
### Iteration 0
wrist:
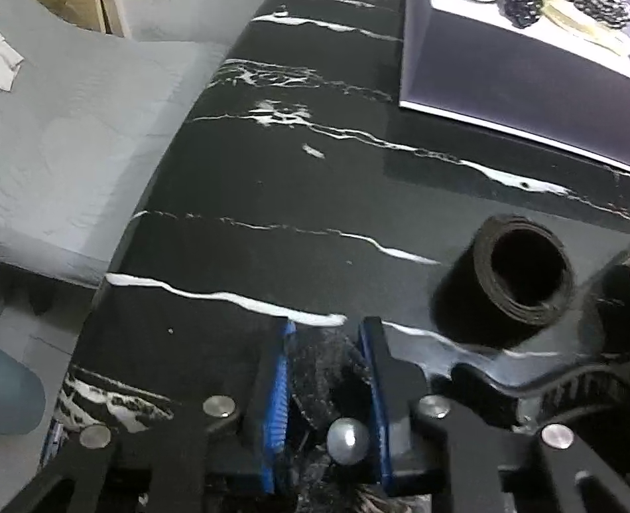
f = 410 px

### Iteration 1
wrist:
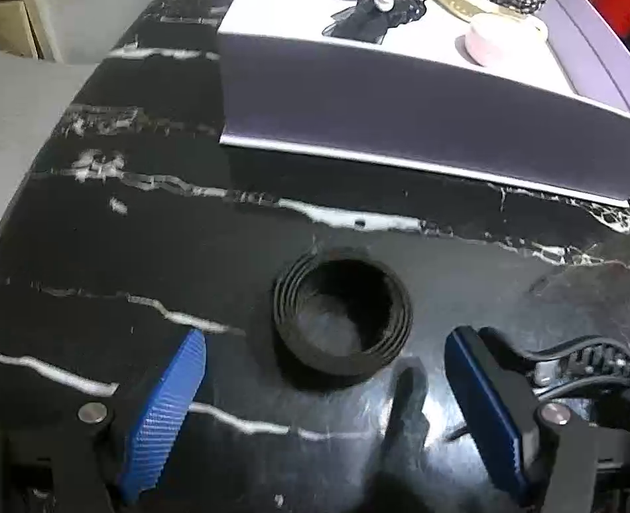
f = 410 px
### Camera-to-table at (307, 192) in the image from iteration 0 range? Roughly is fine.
0.16 m

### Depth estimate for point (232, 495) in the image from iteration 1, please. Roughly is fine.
0.11 m

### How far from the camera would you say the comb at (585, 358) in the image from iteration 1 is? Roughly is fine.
0.13 m

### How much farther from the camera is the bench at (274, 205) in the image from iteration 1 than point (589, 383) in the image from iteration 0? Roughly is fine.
0.05 m

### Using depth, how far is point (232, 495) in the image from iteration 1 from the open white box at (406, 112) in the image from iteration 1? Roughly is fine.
0.15 m

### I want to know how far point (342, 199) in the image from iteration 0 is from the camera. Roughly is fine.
0.16 m

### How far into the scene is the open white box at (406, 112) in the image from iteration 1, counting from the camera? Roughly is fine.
0.15 m

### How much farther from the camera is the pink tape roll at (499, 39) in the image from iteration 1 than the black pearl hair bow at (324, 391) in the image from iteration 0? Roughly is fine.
0.08 m

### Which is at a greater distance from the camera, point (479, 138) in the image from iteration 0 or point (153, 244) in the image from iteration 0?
Point (479, 138) in the image from iteration 0

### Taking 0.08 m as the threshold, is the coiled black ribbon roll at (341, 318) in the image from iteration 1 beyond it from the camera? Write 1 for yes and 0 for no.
1

